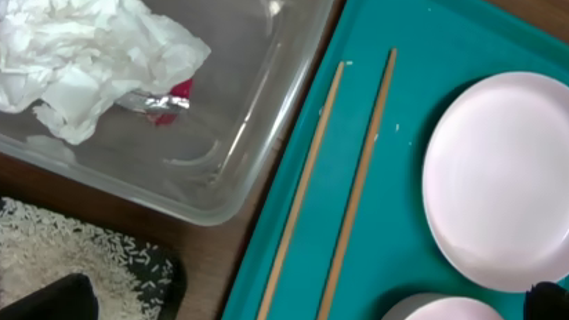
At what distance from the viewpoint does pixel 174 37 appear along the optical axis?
29.2cm

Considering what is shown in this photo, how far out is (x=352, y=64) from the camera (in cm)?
35.8

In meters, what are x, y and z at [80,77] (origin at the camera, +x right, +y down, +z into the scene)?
(-0.120, -0.049, 0.271)

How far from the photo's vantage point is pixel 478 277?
0.365m

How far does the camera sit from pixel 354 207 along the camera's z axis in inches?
14.22

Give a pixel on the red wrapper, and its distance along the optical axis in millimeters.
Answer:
(176,91), 295 millimeters

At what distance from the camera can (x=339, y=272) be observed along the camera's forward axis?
14.23 inches

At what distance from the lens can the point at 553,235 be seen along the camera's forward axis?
0.390 meters

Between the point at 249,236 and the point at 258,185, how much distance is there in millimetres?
40

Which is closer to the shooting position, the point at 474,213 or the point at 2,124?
the point at 2,124

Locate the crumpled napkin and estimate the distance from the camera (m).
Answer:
[76,29], 0.275 m

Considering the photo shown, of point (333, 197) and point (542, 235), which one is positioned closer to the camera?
point (333, 197)

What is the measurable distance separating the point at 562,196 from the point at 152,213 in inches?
13.91

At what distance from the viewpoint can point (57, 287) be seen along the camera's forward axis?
8.8 centimetres

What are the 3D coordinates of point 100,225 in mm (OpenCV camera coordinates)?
(-133, 47, 336)

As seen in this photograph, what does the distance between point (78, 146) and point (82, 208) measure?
1.79 inches

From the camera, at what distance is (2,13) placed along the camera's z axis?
27.6 centimetres

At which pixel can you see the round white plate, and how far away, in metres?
(518, 180), 0.383 metres

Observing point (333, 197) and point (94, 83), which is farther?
point (333, 197)

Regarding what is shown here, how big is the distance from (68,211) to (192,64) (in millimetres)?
143

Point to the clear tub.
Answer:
(269, 43)
